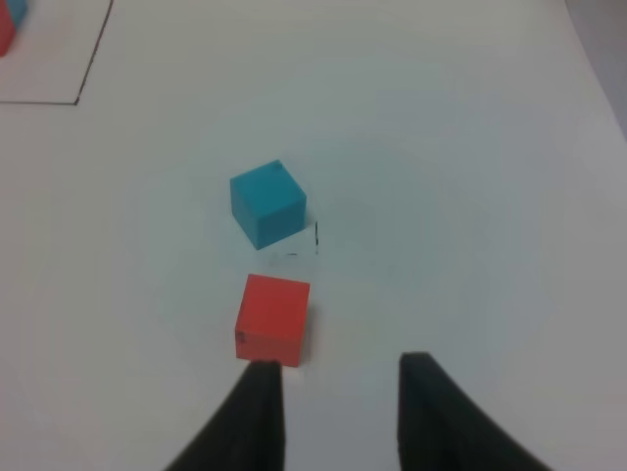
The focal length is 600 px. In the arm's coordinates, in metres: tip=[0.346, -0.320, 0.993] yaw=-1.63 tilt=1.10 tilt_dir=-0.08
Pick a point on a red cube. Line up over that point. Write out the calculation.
Red cube: pixel (272, 311)
Spot straight below the gripper: below the image
Error right in the image ≈ -0.013 m
Error up in the image ≈ 0.146 m
Image right, in the arm's axes = (cos(yaw), sin(yaw)) = (cos(-1.63), sin(-1.63)) = (-0.059, -0.998)
Image up, in the arm's axes = (-sin(yaw), cos(yaw)) = (0.998, -0.059)
Move = error right · image right + error up · image up = -0.013 · (-0.059, -0.998) + 0.146 · (0.998, -0.059) = (0.146, 0.004) m
New position = tip + move = (0.346, -0.320) + (0.146, 0.004) = (0.492, -0.316) m
Distance to move = √(0.146² + 0.004²) = 0.146 m
Lined up already (within 0.02 m)? 0.146 ≥ 0.02, so no
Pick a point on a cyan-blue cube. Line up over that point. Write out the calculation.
Cyan-blue cube: pixel (268, 201)
Spot straight below the gripper: below the image
Error right in the image ≈ -0.018 m
Error up in the image ≈ 0.232 m
Image right, in the arm's axes = (cos(yaw), sin(yaw)) = (cos(-1.63), sin(-1.63)) = (-0.059, -0.998)
Image up, in the arm's axes = (-sin(yaw), cos(yaw)) = (0.998, -0.059)
Move = error right · image right + error up · image up = -0.018 · (-0.059, -0.998) + 0.232 · (0.998, -0.059) = (0.233, 0.004) m
New position = tip + move = (0.346, -0.320) + (0.233, 0.004) = (0.579, -0.316) m
Distance to move = √(0.233² + 0.004²) = 0.233 m
Lined up already (within 0.02 m)? 0.233 ≥ 0.02, so no
